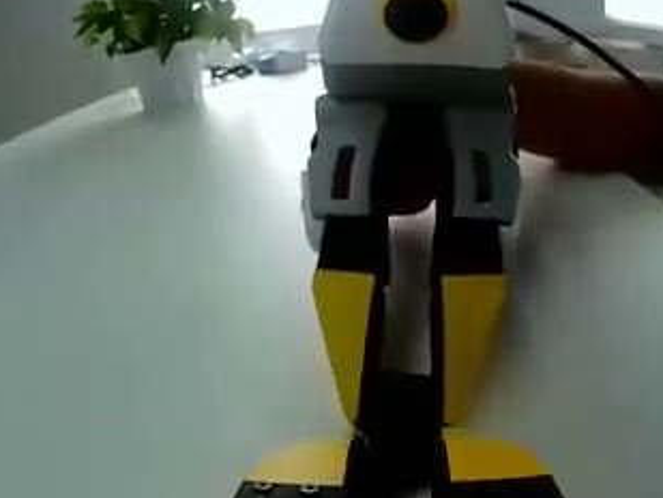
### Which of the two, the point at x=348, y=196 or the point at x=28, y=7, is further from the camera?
The point at x=28, y=7

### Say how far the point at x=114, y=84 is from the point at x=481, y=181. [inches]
99.2 inches

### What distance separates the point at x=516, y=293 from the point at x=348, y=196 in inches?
3.6 inches

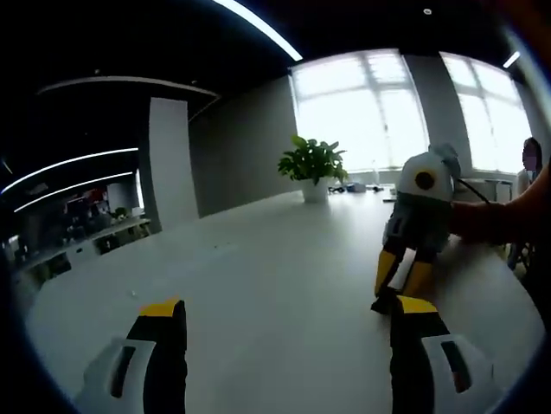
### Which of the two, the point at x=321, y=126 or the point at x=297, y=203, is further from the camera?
The point at x=321, y=126

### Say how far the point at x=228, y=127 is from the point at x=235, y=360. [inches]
129.2 inches

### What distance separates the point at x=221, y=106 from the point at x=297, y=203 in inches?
113.1 inches

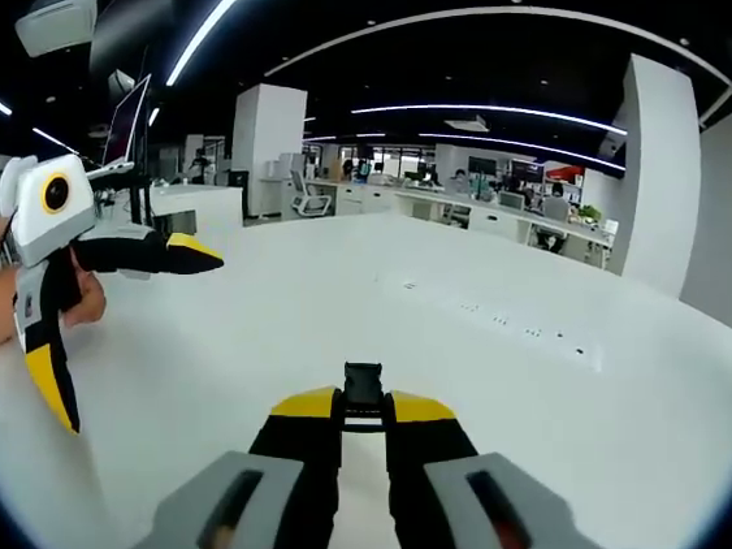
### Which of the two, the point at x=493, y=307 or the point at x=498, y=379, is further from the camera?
The point at x=493, y=307

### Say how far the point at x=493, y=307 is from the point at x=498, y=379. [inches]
5.7 inches

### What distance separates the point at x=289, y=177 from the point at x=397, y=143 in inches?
94.7 inches

